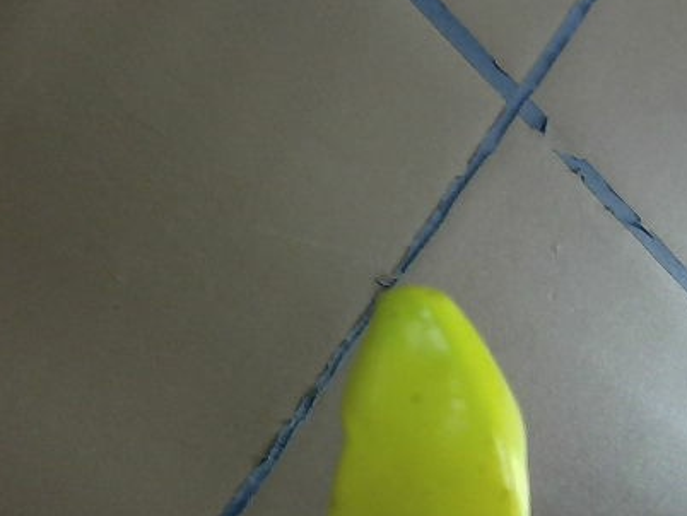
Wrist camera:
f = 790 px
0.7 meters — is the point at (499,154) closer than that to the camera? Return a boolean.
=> True
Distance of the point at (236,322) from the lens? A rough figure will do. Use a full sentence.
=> The distance from the camera to the point at (236,322) is 35 centimeters.
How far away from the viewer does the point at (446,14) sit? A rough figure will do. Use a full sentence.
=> Looking through the camera, the point at (446,14) is about 35 centimeters away.
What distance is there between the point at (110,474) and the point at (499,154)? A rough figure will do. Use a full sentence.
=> Measured in 3D, the distance from the point at (110,474) to the point at (499,154) is 23 centimeters.
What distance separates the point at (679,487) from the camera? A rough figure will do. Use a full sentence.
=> The z-distance from the camera to the point at (679,487) is 57 centimeters.
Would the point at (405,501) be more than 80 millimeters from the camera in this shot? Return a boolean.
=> True
